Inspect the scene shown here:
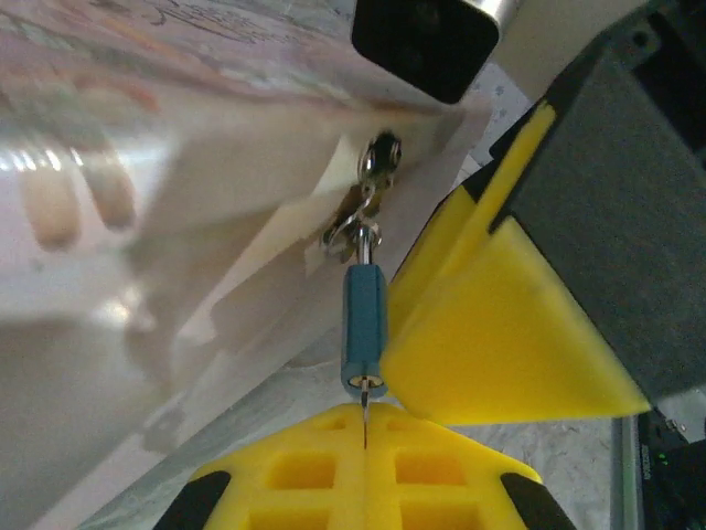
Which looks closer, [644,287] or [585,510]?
[644,287]

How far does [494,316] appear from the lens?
0.07 meters

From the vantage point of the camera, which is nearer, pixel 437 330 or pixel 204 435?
pixel 437 330

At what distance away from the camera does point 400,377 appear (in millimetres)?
82

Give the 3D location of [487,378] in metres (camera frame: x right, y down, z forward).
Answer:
(0.024, 0.020, 0.076)

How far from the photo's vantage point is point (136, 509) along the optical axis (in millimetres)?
148

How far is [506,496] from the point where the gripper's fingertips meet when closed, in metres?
0.04

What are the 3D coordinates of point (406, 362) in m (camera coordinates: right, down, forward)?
(0.010, 0.018, 0.081)

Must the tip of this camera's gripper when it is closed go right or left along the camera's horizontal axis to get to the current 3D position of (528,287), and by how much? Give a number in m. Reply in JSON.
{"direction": "right", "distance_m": 0.026}

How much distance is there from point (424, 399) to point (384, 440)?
1.2 centimetres

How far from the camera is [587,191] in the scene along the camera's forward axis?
0.221 ft

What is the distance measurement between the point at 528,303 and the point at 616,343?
0.57 inches

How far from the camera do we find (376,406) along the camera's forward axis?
8.6 cm

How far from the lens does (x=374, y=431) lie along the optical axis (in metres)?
0.08

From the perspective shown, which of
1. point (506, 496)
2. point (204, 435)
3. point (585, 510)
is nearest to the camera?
point (506, 496)

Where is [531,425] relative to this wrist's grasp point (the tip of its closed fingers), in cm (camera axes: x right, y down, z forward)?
(13.4, 8.7, 23.2)

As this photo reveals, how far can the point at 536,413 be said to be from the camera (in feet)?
0.24

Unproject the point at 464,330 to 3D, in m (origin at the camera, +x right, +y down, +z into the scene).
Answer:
(0.020, 0.011, 0.075)

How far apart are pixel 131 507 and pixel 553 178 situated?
0.543 feet

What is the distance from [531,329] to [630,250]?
0.063 ft

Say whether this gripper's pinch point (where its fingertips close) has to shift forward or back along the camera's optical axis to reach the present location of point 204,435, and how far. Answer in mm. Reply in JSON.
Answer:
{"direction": "forward", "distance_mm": 84}

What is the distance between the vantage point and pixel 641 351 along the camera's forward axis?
67mm

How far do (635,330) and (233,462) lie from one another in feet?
0.22

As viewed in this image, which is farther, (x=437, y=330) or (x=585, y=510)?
(x=585, y=510)

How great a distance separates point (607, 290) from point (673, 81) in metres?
0.06

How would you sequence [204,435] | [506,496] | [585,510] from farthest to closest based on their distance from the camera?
[585,510]
[204,435]
[506,496]

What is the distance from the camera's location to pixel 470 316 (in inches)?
2.91
